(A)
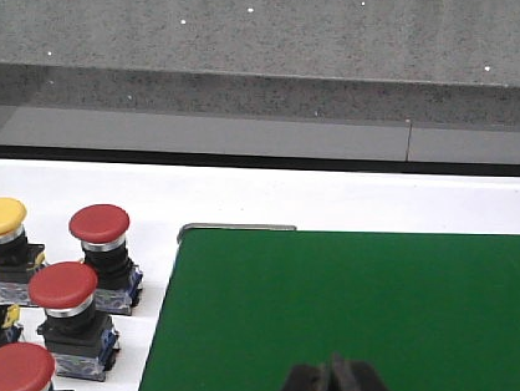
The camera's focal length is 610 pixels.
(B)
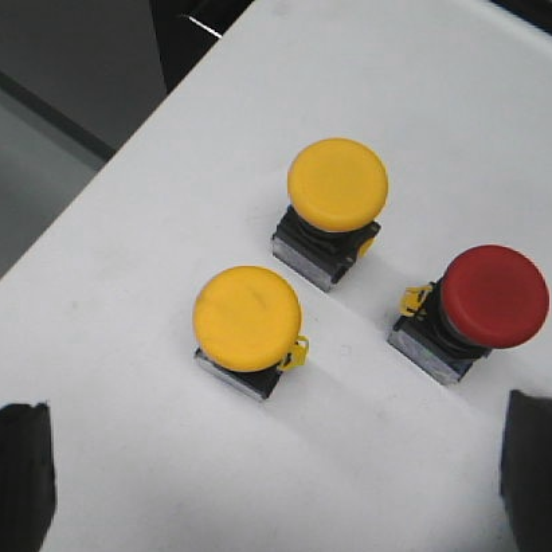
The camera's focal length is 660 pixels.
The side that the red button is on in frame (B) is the right.
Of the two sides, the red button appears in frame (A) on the left.
